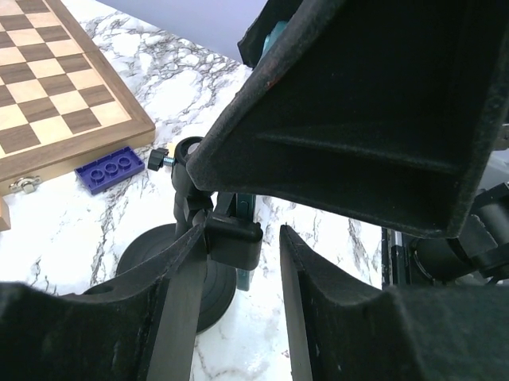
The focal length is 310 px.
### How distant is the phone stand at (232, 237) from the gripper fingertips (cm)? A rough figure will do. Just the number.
2

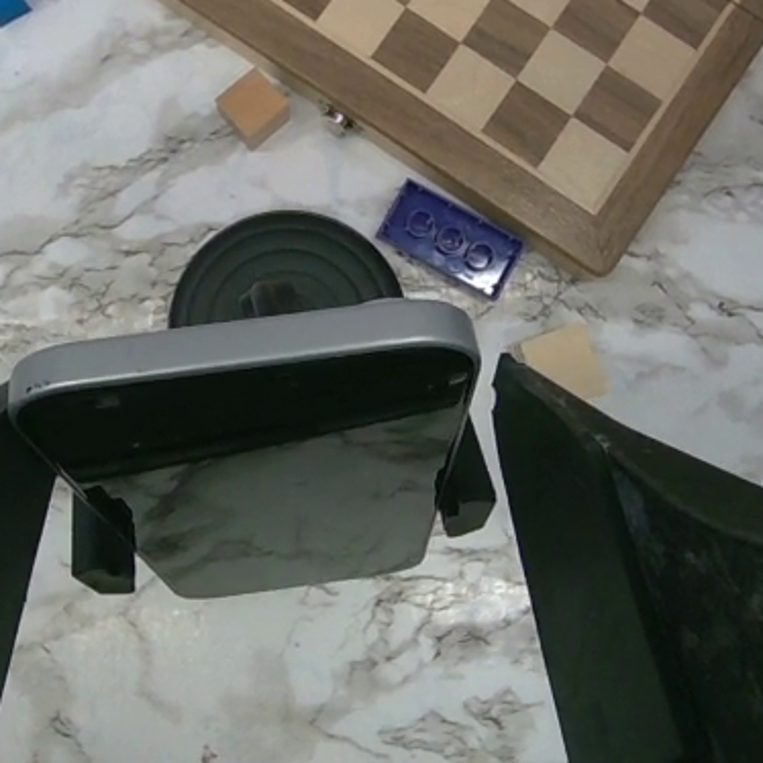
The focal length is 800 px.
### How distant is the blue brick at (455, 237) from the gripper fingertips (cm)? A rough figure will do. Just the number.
25

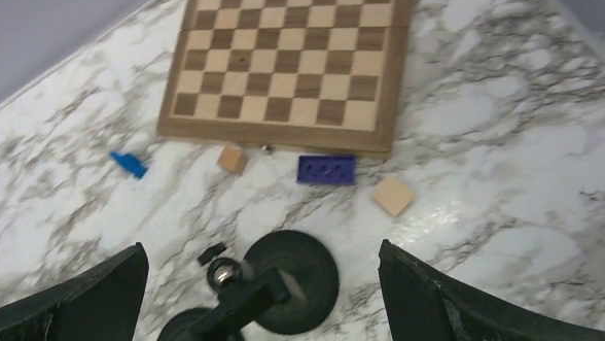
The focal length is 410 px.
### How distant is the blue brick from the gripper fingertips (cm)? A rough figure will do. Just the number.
31

